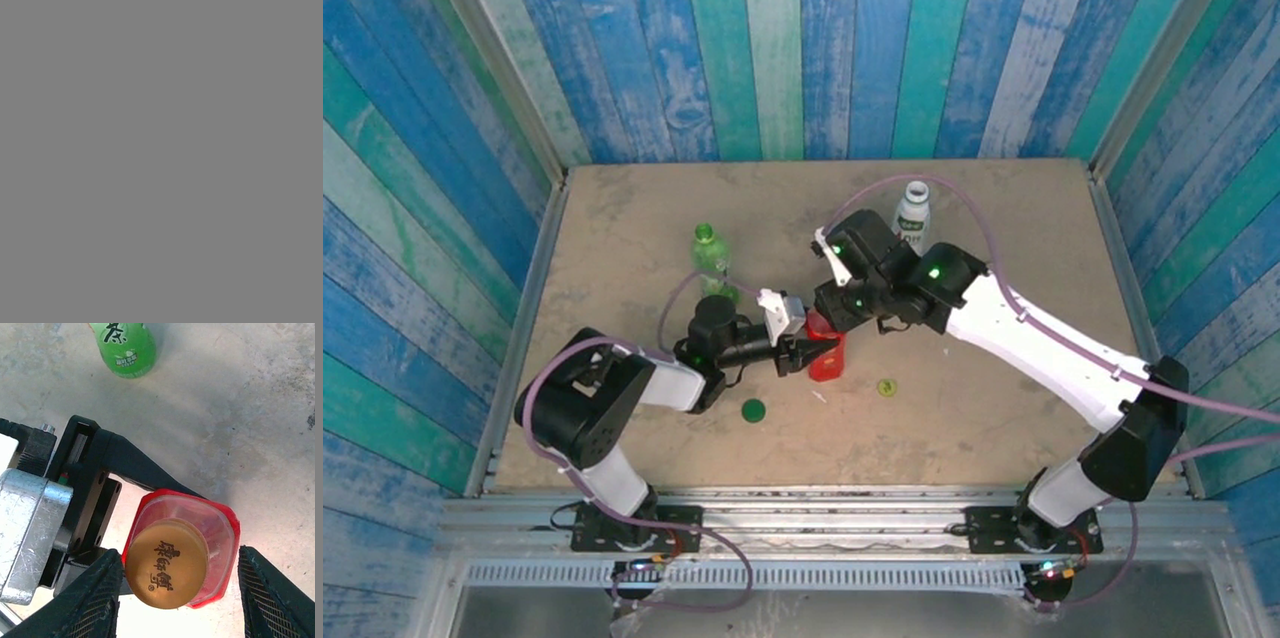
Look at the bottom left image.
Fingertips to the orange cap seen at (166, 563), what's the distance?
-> 0.6 cm
